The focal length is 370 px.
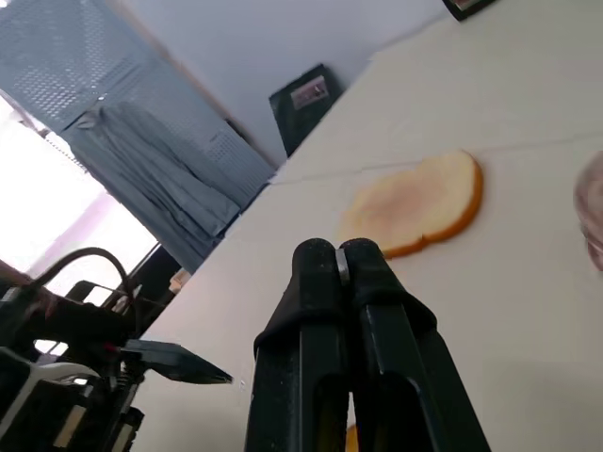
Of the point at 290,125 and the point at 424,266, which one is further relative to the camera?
the point at 290,125

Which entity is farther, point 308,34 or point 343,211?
point 308,34

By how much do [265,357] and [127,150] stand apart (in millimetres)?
1326

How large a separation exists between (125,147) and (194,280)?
0.817 m

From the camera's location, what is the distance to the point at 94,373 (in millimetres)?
222

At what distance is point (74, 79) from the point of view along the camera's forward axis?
1.201m

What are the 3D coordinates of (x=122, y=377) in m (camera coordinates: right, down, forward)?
(-0.109, 0.094, 0.230)

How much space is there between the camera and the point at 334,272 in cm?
7.9

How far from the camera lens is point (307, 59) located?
0.939 m

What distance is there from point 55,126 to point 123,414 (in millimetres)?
1227

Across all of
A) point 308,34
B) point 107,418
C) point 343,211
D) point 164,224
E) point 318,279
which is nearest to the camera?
point 318,279

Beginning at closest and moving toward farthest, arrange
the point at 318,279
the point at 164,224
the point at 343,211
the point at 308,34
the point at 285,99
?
the point at 318,279
the point at 343,211
the point at 308,34
the point at 285,99
the point at 164,224

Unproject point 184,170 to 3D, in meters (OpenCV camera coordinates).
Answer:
(-0.405, -0.197, 1.330)

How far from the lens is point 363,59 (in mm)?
835

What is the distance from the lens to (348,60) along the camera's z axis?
862 millimetres

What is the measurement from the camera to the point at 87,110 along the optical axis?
120.6 centimetres

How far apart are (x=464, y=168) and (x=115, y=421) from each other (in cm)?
29.6

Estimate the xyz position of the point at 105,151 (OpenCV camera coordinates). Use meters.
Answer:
(-0.627, -0.244, 1.204)

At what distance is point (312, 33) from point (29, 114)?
0.912 m

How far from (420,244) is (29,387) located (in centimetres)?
25.1

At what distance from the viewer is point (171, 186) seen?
129.6 centimetres

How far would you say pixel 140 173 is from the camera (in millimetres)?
1261
